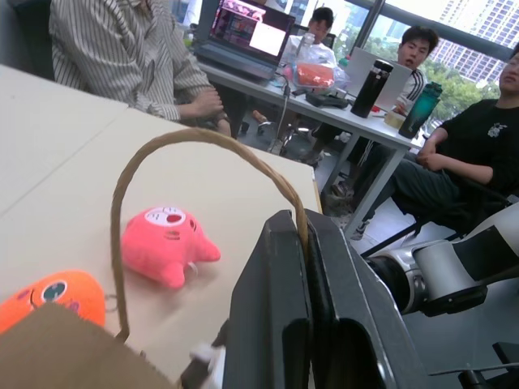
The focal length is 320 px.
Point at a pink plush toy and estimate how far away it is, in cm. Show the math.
Location: (165, 239)
Opposite edges: (135, 270), (197, 222)
Apparent size = sqrt((197 - 135)^2 + (270 - 222)^2) = 78 px
Physical size ≈ 8.7 cm
Depth = focal length * physical size / apparent size = 320 * 8.7 / 78 = 35.7 cm
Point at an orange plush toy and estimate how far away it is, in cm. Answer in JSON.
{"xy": [73, 289], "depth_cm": 27.6}
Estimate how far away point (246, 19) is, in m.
1.071
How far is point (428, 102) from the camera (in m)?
1.001
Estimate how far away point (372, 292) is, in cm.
6.5
